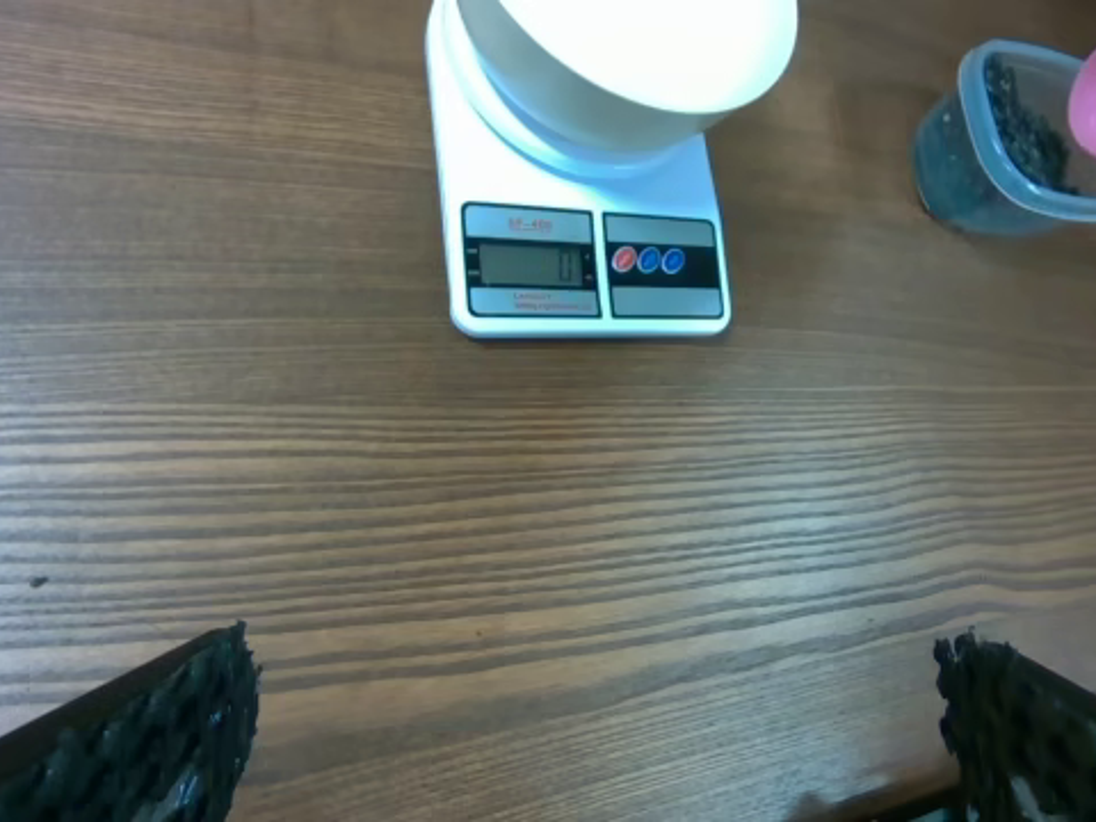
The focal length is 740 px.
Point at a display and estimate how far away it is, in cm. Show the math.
Pixel: (519, 263)
Opposite edges: (479, 263), (580, 267)
Span in the image = sqrt((580 - 479)^2 + (267 - 263)^2) = 101 px
True span ≈ 5.0 cm
Depth = focal length * true span / span in the image = 740 * 5.0 / 101 = 36.6 cm
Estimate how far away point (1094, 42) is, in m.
0.68
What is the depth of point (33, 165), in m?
0.29
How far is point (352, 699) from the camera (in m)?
0.30
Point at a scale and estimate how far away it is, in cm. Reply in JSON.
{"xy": [581, 227], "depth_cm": 37.0}
